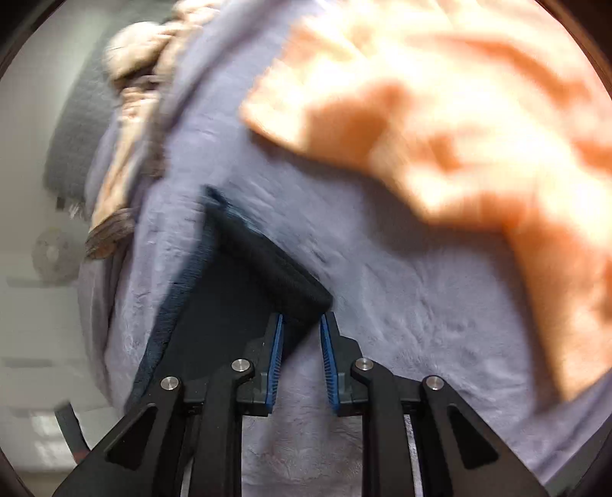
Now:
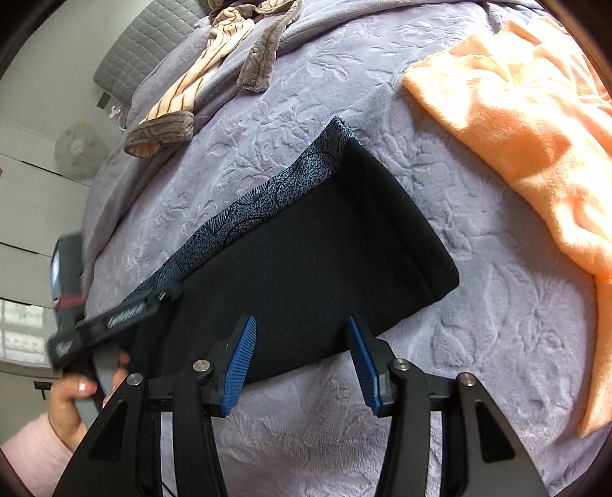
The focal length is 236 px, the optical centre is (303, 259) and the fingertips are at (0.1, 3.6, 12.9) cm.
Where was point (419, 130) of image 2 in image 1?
[272, 162]
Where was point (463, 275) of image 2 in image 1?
[341, 286]
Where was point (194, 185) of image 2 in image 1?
[146, 273]
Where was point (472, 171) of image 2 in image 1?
[327, 180]
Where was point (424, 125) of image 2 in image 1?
[274, 156]
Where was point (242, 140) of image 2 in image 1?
[163, 224]
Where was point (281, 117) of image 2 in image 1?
[179, 196]
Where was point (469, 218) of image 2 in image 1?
[333, 229]
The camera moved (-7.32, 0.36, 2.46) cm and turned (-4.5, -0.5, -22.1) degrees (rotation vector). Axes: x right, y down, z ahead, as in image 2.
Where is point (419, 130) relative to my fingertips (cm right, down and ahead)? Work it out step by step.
Match in image 1: (272, 162)
Lens distortion: too large to triangulate
Depth by eye ≈ 13.5 cm
Right of the camera ≈ 8.3 cm
Down from the camera ≈ -9.2 cm
From the fingertips = (right, down, depth) - fingertips = (8.3, -9.2, 13.5) - (0.1, 3.6, 12.9) = (8.2, -12.8, 0.6) cm
If I closed now, would that point be between the fingertips? no
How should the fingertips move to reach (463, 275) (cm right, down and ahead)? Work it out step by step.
Match in image 1: (341, 286)
Lens distortion: too large to triangulate
Depth by eye ≈ 11.0 cm
Right of the camera ≈ 9.0 cm
Down from the camera ≈ 0.9 cm
From the fingertips = (right, down, depth) - fingertips = (9.0, 0.9, 11.0) - (0.1, 3.6, 12.9) = (8.9, -2.7, -1.9) cm
If I closed now, would that point be between the fingertips? no
